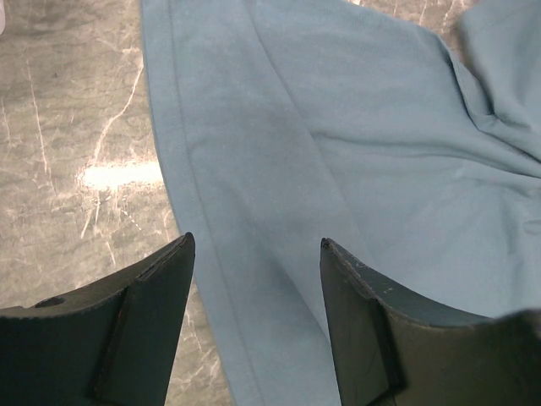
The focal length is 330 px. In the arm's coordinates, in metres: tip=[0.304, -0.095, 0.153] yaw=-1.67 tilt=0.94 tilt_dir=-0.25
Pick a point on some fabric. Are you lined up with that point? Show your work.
Fabric: at (314, 120)
Going straight down, the gripper lands at: (231, 232)
Offset right in the image ≈ 0.073 m
Offset up in the image ≈ 0.102 m
Image right, in the arm's axes = (cos(yaw), sin(yaw)) = (cos(-1.67), sin(-1.67)) = (-0.099, -0.995)
Image up, in the arm's axes = (-sin(yaw), cos(yaw)) = (0.995, -0.099)
Move = offset right × image right + offset up × image up = 0.073 × (-0.099, -0.995) + 0.102 × (0.995, -0.099) = (0.094, -0.083) m
Goal = tip + move = (0.304, -0.095) + (0.094, -0.083) = (0.398, -0.178) m
Length of the move = √(0.094² + (-0.083)²) = 0.125 m
Lined up (within 0.02 m)? 0.125 ≥ 0.02, so no
